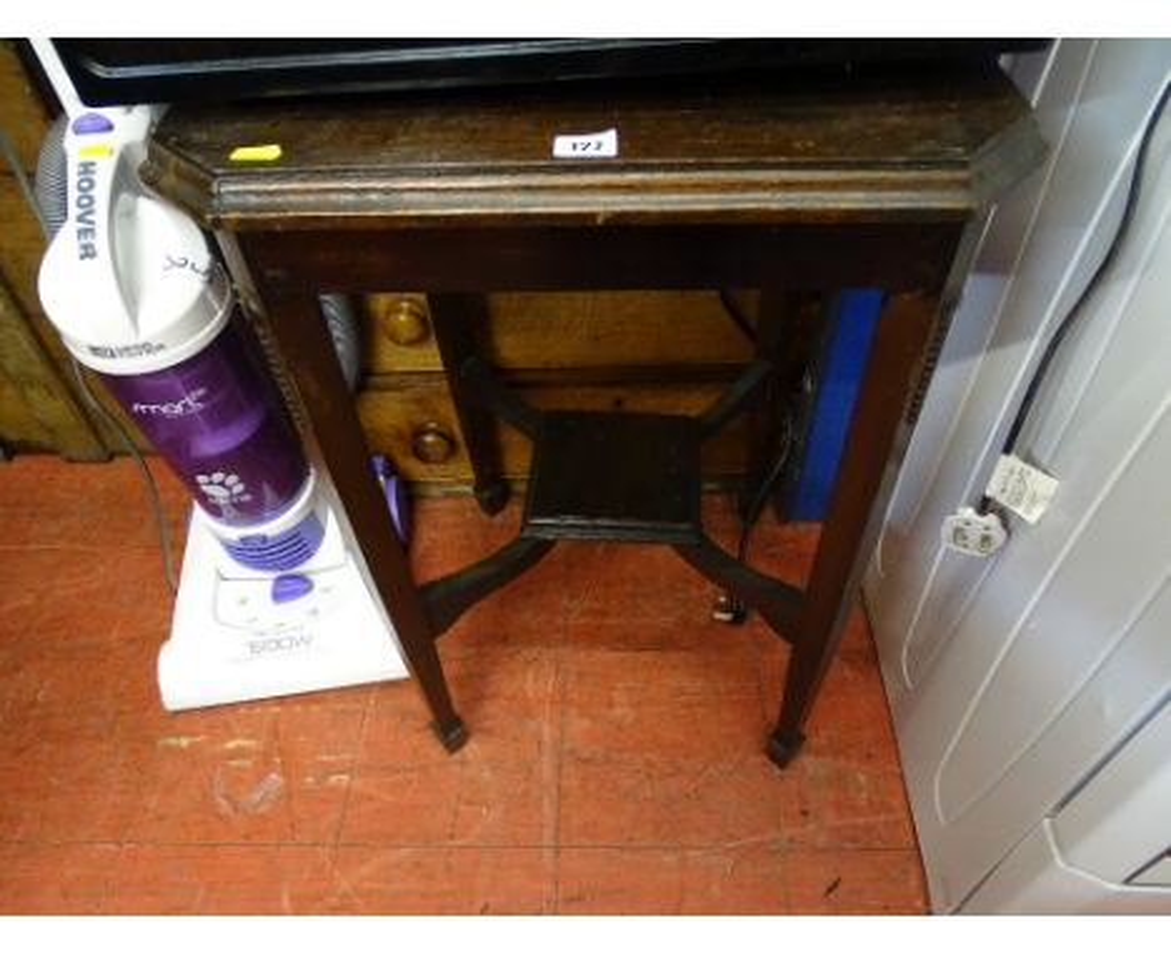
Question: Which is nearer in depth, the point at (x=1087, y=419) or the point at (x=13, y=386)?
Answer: When the point at (x=1087, y=419) and the point at (x=13, y=386) are compared by distance to the camera, the closer is the point at (x=1087, y=419).

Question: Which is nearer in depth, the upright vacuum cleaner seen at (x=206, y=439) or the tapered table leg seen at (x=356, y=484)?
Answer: When the upright vacuum cleaner seen at (x=206, y=439) and the tapered table leg seen at (x=356, y=484) are compared by distance to the camera, the closer is the tapered table leg.

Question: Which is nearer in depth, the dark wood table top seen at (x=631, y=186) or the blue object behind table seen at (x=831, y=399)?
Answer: When the dark wood table top seen at (x=631, y=186) and the blue object behind table seen at (x=831, y=399) are compared by distance to the camera, the closer is the dark wood table top.

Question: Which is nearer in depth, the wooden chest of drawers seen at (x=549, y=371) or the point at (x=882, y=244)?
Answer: When the wooden chest of drawers seen at (x=549, y=371) and the point at (x=882, y=244) are compared by distance to the camera, the closer is the point at (x=882, y=244).

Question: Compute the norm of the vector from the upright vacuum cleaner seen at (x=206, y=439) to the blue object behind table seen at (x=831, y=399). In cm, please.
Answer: Going straight from the upright vacuum cleaner seen at (x=206, y=439) to the blue object behind table seen at (x=831, y=399) covers 75.3 cm.

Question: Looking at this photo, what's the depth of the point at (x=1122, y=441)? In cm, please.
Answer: The point at (x=1122, y=441) has a depth from the camera of 81.1 cm.

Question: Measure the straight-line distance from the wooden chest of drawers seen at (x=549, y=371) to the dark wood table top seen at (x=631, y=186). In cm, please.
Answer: From the wooden chest of drawers seen at (x=549, y=371) to the dark wood table top seen at (x=631, y=186) it is 69.1 cm.

